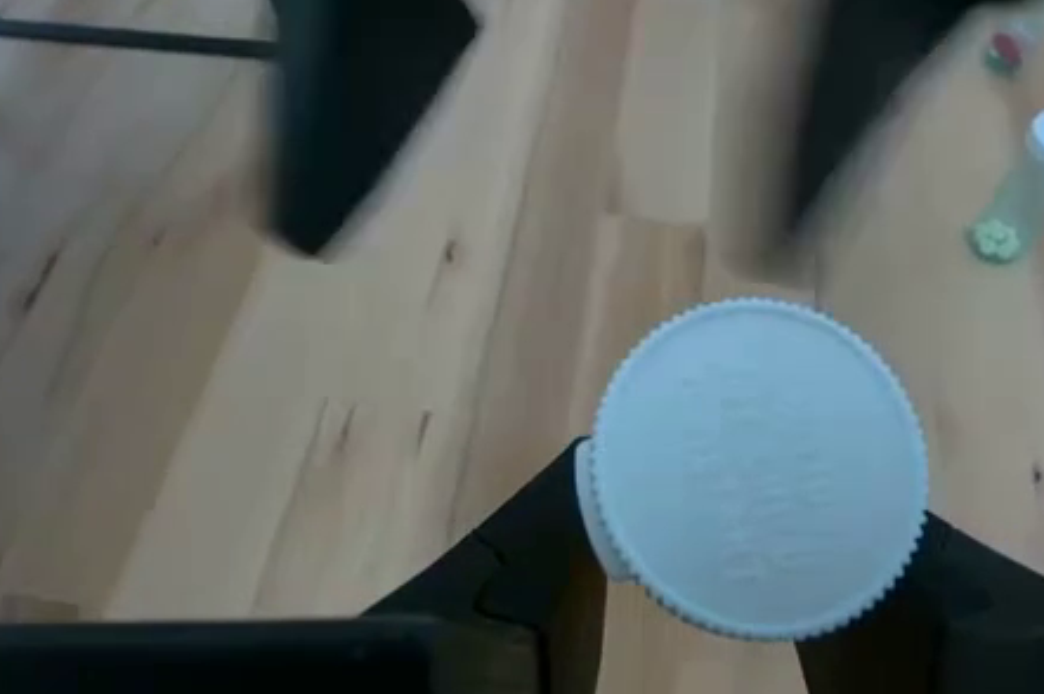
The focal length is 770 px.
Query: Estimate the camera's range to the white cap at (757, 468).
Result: 62 millimetres.
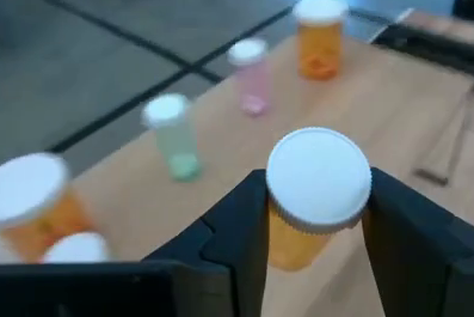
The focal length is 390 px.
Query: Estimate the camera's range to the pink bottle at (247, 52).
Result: 308 millimetres.
